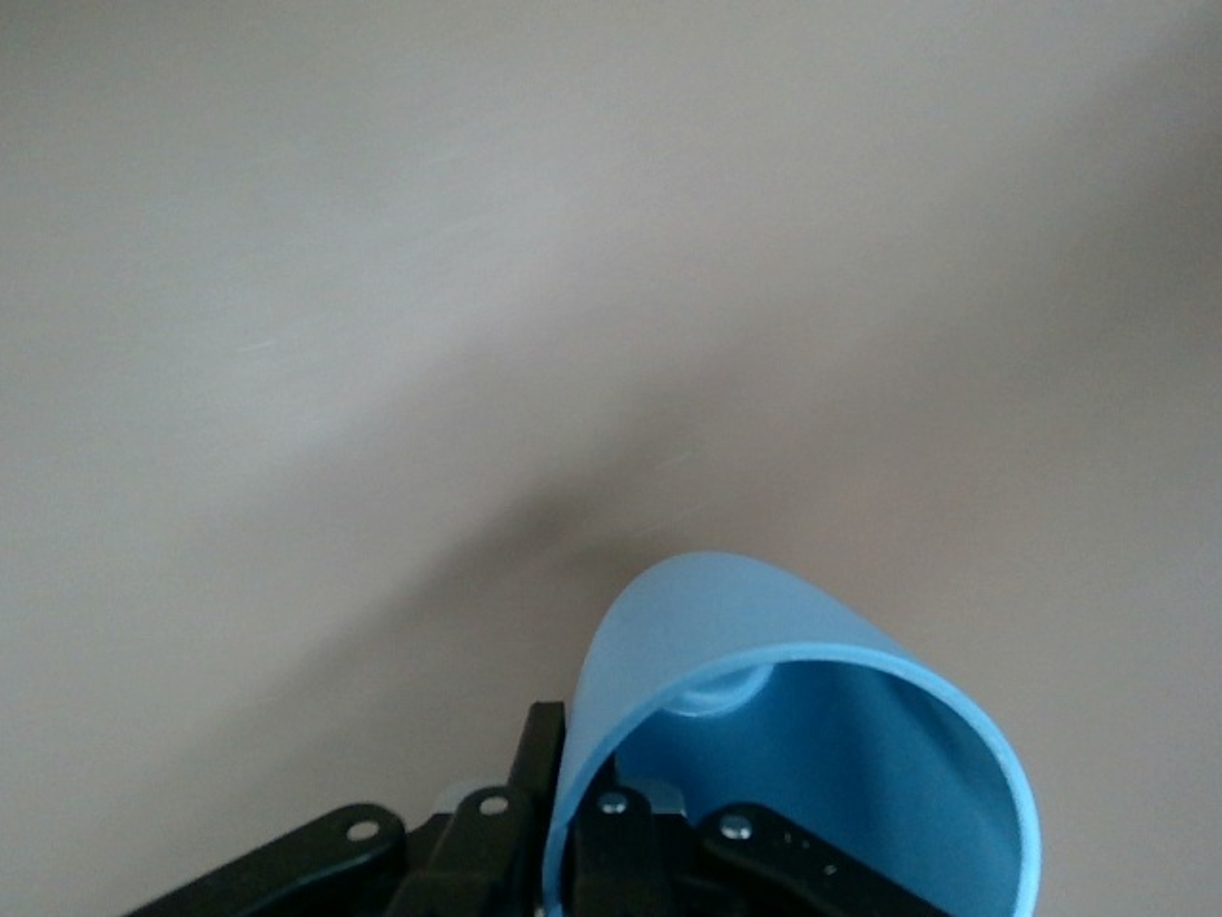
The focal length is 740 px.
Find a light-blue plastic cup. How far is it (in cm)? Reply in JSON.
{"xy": [846, 726], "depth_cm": 18.8}
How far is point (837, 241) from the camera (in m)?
0.328
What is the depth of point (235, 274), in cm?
28.2
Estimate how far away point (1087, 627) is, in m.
0.389
